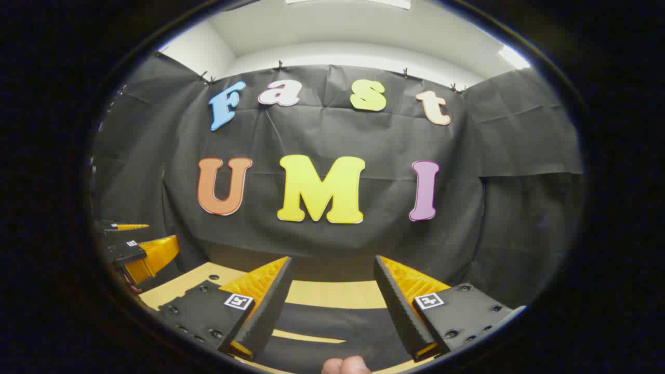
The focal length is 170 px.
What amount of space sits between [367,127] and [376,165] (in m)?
0.209

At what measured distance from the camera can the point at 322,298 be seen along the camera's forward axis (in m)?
0.529

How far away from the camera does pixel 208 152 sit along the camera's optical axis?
23.84 inches

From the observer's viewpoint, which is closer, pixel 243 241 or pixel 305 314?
pixel 305 314

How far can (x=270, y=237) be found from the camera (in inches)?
24.51

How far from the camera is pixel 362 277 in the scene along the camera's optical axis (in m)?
0.674

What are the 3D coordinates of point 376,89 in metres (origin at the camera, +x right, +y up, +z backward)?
(0.234, 0.631, -0.715)

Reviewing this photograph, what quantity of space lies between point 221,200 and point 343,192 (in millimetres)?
538

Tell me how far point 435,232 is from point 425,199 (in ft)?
0.671

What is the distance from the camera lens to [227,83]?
61.2cm

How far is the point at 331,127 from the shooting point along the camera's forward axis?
26.53 inches

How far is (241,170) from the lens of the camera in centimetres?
62.9

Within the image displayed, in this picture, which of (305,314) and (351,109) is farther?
(351,109)

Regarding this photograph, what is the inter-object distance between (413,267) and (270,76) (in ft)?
4.639

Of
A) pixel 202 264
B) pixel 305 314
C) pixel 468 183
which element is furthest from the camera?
pixel 468 183

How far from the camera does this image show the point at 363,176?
65.2 cm

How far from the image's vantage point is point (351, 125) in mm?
683

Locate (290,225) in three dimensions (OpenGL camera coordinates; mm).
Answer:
(-172, -150, -627)

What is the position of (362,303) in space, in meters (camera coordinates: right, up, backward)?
(0.111, -0.489, -0.499)

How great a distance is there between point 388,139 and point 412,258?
0.647m

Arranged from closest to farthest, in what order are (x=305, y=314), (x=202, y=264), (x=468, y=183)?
(x=305, y=314) < (x=202, y=264) < (x=468, y=183)

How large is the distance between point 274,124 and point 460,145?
0.977m
